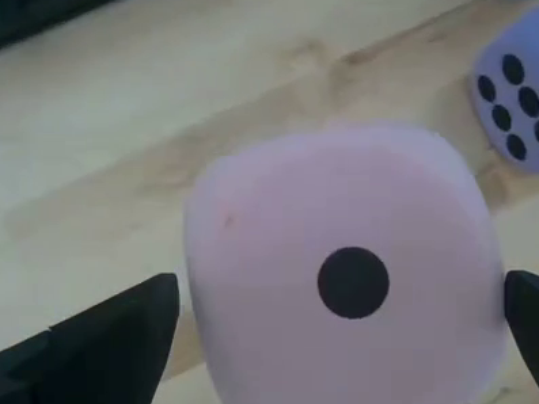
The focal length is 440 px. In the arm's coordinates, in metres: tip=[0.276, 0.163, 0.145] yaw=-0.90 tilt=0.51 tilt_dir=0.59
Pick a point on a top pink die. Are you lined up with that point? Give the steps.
Top pink die: pixel (344, 277)
Spot straight below the gripper: (347, 282)
Offset right in the picture ≈ -0.002 m
Offset up in the picture ≈ 0.001 m
Picture right, in the arm's axes = (cos(yaw), sin(yaw)) = (cos(-0.90), sin(-0.90)) = (0.622, -0.783)
Picture up, in the arm's axes = (-sin(yaw), cos(yaw)) = (0.783, 0.622)
Move = offset right * picture right + offset up * picture up = -0.002 * (0.622, -0.783) + 0.001 * (0.783, 0.622) = (0.000, 0.002) m
Target = tip + move = (0.276, 0.163) + (0.000, 0.002) = (0.276, 0.165) m
Distance to move = sqrt(0.000^2 + 0.002^2) = 0.002 m
Lined up (within 0.02 m)? 0.002 < 0.02, so yes
